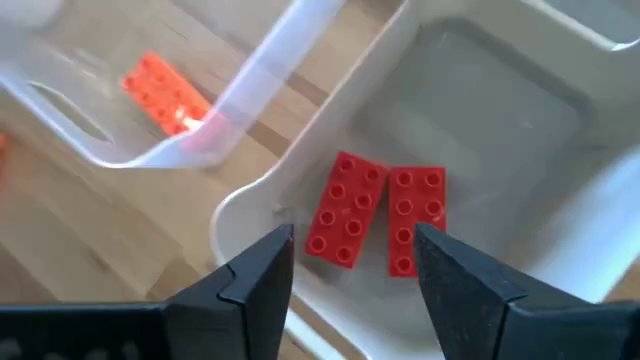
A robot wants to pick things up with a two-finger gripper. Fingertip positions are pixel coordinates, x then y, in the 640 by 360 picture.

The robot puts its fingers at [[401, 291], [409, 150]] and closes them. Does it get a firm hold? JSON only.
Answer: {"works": true}

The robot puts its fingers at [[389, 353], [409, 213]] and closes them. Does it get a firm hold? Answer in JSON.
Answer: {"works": false, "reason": "finger_hits_object"}

